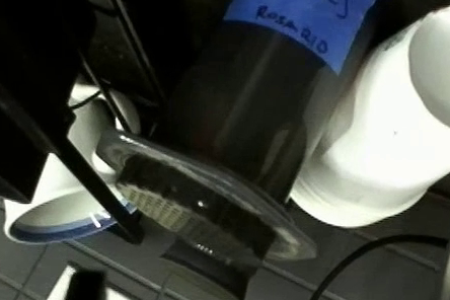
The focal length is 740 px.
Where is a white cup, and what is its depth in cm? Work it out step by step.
Location: (439, 98)
Edge pixels: (364, 65), (447, 173)
Apparent size = √((447 − 364)² + (173 − 65)²) = 136 px
Real size ≈ 5.7 cm
Depth = focal length × real size / apparent size = 740 × 5.7 / 136 = 31.0 cm
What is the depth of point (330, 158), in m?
0.336
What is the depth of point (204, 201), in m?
0.267
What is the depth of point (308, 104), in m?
0.290
